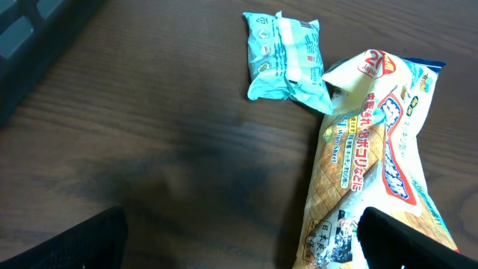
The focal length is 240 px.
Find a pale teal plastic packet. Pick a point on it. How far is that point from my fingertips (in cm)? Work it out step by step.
Where the fingertips would meet: pixel (238, 220), depth ≈ 9.5 cm
Pale teal plastic packet: pixel (286, 64), depth ≈ 21.9 cm
Forward = object depth - fingertip depth = 21.9 - 9.5 = 12.4 cm
Right of the fingertips ≈ 4.2 cm
Down from the fingertips ≈ -9.7 cm
Distance = √(forward² + right² + down²) = √(12.4² + 4.2² + (-9.7)²) = 16.3 cm
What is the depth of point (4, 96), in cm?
16.4
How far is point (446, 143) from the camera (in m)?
0.262
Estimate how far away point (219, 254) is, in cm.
17.3
